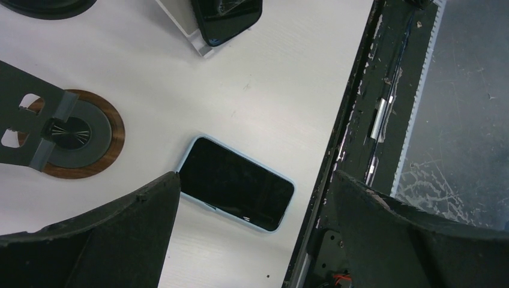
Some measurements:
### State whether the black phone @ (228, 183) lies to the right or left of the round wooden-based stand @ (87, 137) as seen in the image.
right

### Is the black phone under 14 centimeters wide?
yes

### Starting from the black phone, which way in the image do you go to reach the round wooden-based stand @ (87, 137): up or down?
up

